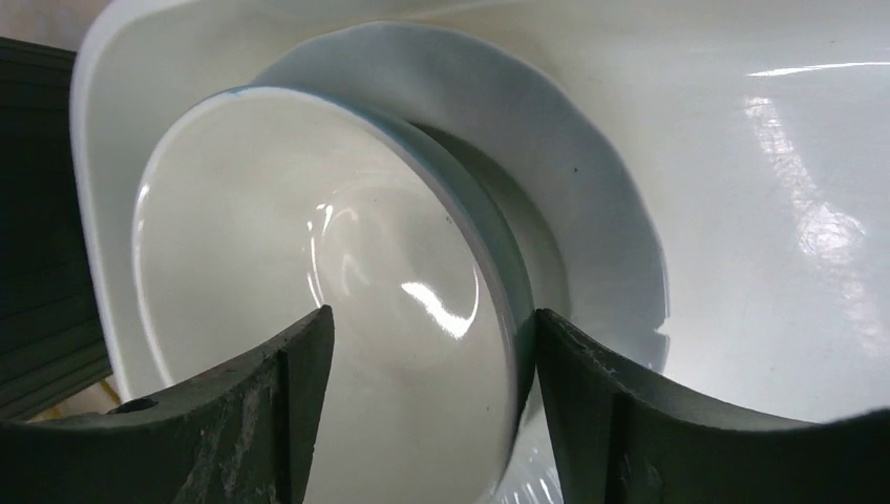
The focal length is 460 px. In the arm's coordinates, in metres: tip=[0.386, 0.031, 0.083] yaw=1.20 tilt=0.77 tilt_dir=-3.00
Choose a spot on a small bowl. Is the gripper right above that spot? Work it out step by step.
Small bowl: at (310, 209)
Where the gripper would land: (485, 281)
Error right in the picture ≈ -0.078 m
Error up in the picture ≈ 0.028 m
Picture right, in the arm's axes = (cos(yaw), sin(yaw)) = (cos(1.20), sin(1.20)) = (0.362, 0.932)
Picture up, in the arm's axes = (-sin(yaw), cos(yaw)) = (-0.932, 0.362)
Move = error right × picture right + error up × picture up = -0.078 × (0.362, 0.932) + 0.028 × (-0.932, 0.362) = (-0.054, -0.063) m
New position = tip + move = (0.386, 0.031) + (-0.054, -0.063) = (0.332, -0.032) m
Length of the move = √((-0.054)² + (-0.063)²) = 0.083 m
Lined up (within 0.02 m)? 0.083 ≥ 0.02, so no
